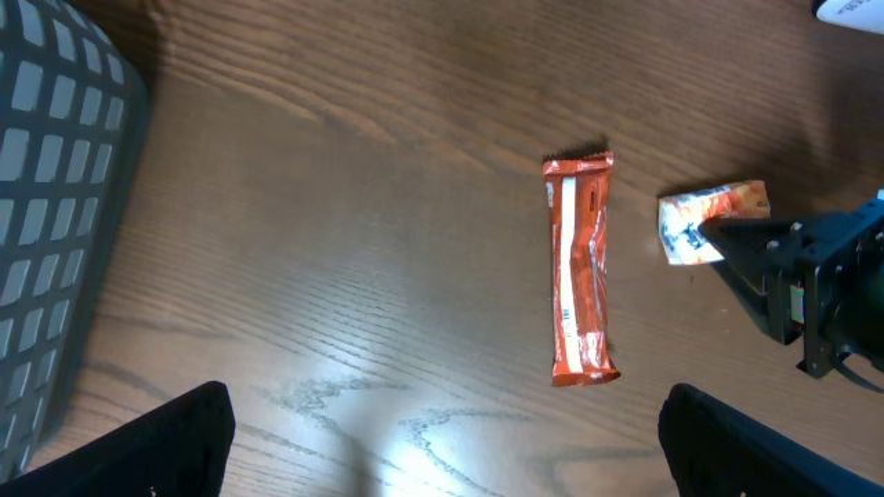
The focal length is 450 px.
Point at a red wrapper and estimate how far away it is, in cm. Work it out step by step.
Location: (578, 178)
Edges: (577, 158), (585, 383)
Apparent size = √((585 - 577)² + (383 - 158)²) = 225 px
Physical size ≈ 17.9 cm
Depth = focal length · physical size / apparent size = 450 · 17.9 / 225 = 35.8 cm
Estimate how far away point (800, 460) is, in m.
0.062
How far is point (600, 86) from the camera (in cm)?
34.8
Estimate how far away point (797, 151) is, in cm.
35.6
